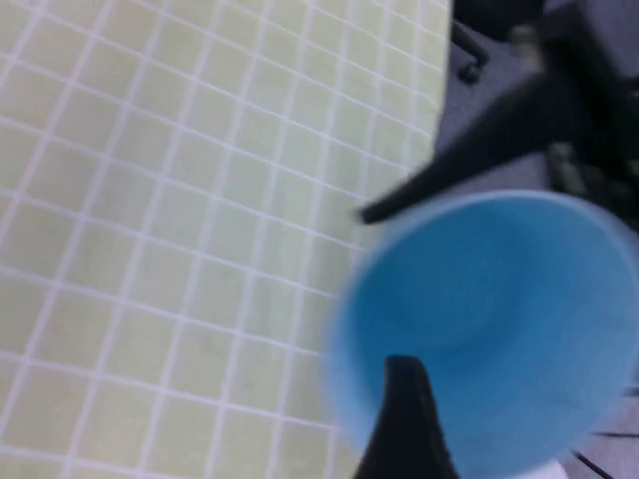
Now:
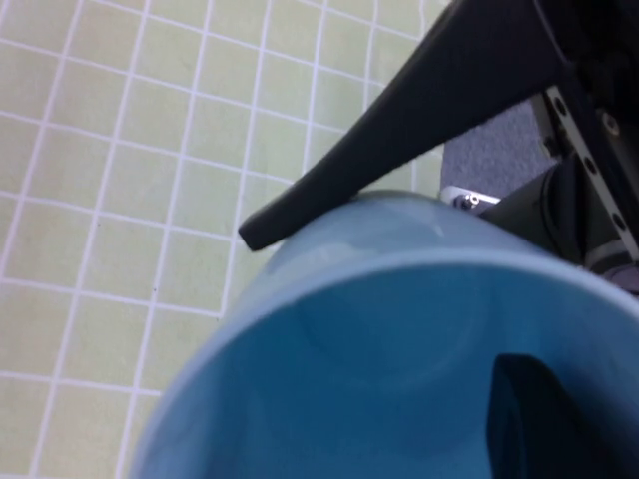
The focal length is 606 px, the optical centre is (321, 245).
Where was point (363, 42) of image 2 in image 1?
[366, 123]
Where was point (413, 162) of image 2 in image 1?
[401, 224]
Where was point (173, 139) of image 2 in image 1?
[209, 181]
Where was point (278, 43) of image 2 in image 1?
[298, 115]
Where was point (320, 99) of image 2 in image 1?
[329, 164]
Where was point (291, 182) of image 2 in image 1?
[301, 228]
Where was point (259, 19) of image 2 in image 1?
[284, 94]
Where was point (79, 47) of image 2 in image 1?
[139, 98]
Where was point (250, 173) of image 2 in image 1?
[268, 217]
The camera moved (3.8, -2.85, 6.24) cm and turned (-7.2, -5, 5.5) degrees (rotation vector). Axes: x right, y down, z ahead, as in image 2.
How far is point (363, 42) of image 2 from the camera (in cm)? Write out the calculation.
In image 1: (366, 123)
Lens distortion: small
Corrected for the turn = (366, 123) rotated by (7.2, 5, -5.5) degrees = (406, 33)
Shift in x = 406 - 363 = 43 px
Pixels from centre = 406 - 321 = 85 px
Depth = (focal length * move right - pixels from centre * move ahead) / shift = (606 * 3.8 - 85 * 6.24) / 43 = (2302.8 - 530.4) / 43 = 1772.4 / 43 = 41.2 cm
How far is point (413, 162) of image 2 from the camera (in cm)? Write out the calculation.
In image 1: (401, 224)
Lens distortion: small
Corrected for the turn = (401, 224) rotated by (7.2, 5, -5.5) degrees = (451, 136)
Shift in x = 451 - 413 = 38 px
Pixels from centre = 451 - 321 = 130 px
Depth = (focal length * move right - pixels from centre * move ahead) / shift = (606 * 3.8 - 130 * 6.24) / 38 = (2302.8 - 811.2) / 38 = 1491.6 / 38 = 39.3 cm
